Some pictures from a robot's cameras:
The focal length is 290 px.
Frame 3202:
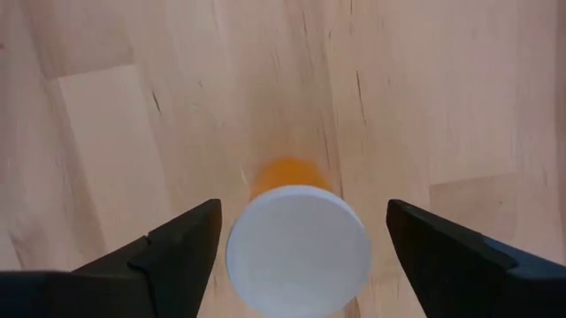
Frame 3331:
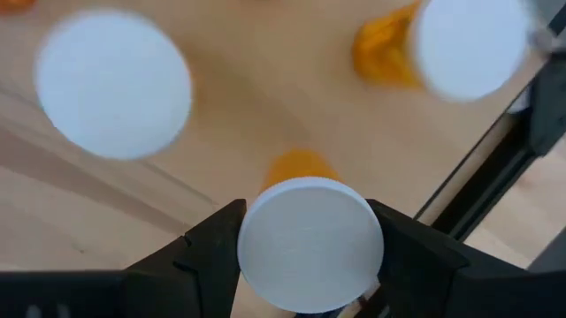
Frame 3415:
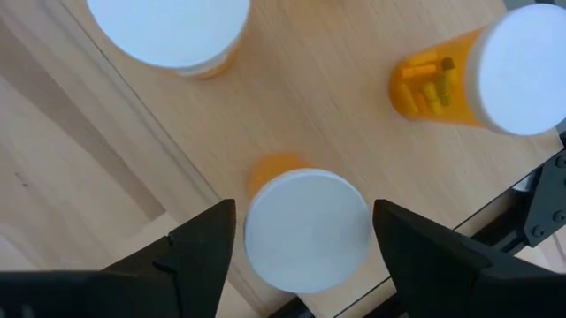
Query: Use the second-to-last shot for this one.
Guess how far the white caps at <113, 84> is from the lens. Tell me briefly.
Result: Roughly 89 millimeters.
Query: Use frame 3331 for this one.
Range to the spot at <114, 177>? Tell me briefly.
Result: Approximately 205 millimeters.
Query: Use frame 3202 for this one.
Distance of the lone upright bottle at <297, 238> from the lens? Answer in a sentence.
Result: I'd estimate 86 millimeters.
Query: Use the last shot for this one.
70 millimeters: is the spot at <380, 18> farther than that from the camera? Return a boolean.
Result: true
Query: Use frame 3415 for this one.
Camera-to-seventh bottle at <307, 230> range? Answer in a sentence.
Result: The seventh bottle at <307, 230> sits about 99 millimeters away.
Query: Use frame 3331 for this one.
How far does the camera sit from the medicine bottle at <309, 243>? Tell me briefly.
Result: About 86 millimeters from the camera.
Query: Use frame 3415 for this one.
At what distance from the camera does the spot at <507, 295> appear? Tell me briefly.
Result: 51 millimeters or so.
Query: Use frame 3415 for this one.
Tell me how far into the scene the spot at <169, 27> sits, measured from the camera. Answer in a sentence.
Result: It's 82 millimeters away.
